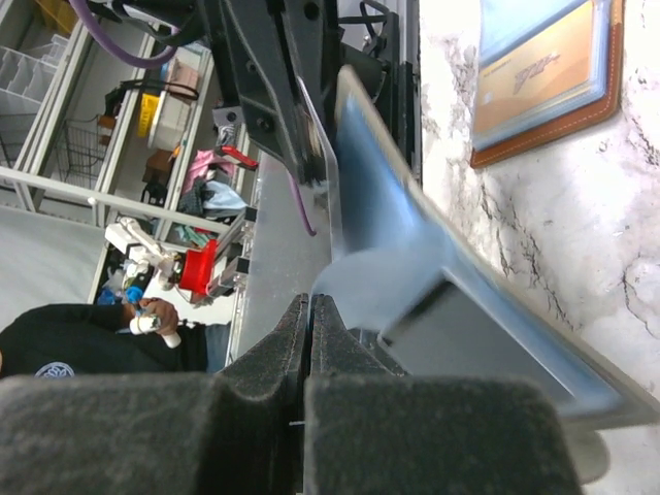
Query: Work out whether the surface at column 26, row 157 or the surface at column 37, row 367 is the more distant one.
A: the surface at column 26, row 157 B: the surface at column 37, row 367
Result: A
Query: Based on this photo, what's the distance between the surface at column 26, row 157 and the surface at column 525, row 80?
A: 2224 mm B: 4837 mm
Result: A
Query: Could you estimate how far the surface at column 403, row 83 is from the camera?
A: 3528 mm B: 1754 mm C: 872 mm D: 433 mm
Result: D
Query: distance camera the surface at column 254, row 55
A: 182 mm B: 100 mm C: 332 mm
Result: A
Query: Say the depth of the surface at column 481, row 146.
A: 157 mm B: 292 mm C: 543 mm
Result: B
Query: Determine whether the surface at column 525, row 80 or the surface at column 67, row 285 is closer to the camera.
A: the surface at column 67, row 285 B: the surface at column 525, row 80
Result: B
